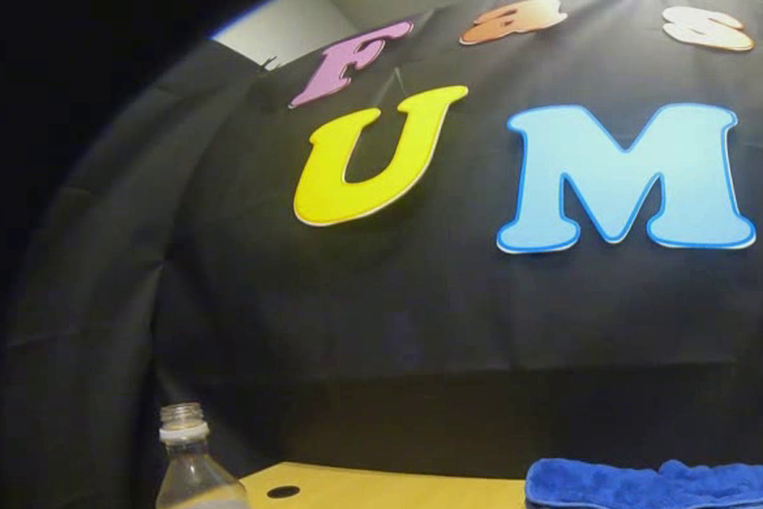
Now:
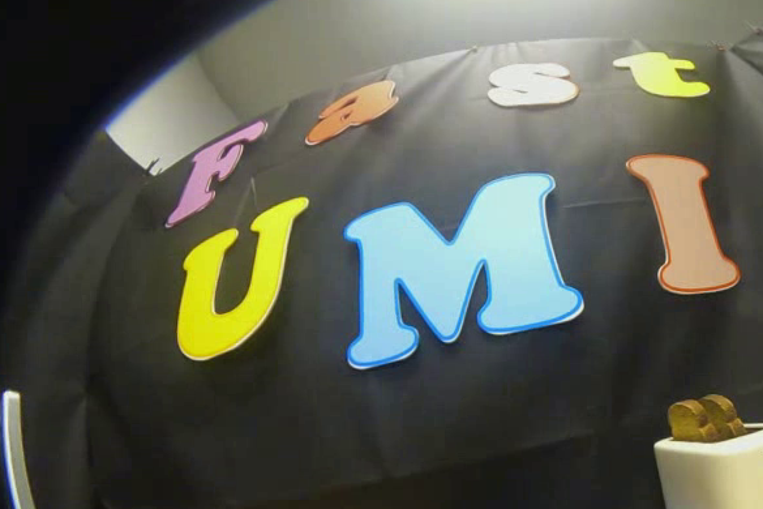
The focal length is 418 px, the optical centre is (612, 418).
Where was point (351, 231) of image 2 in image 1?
[515, 122]
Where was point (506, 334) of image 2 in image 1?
[674, 248]
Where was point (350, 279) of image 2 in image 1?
[509, 167]
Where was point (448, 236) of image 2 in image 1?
[623, 144]
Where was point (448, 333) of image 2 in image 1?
[613, 234]
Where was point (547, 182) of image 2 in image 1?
[729, 116]
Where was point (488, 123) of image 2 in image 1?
[663, 53]
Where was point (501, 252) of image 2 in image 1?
[678, 170]
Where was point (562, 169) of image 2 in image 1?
[741, 109]
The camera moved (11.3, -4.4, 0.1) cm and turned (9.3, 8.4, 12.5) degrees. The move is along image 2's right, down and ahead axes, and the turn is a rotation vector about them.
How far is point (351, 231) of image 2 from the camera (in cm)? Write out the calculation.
In image 1: (515, 122)
Lens distortion: too large to triangulate
Depth by eye ~ 59.3 cm
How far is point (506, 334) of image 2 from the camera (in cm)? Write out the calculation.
In image 1: (674, 248)
Lens distortion: too large to triangulate
Depth by eye ~ 63.3 cm
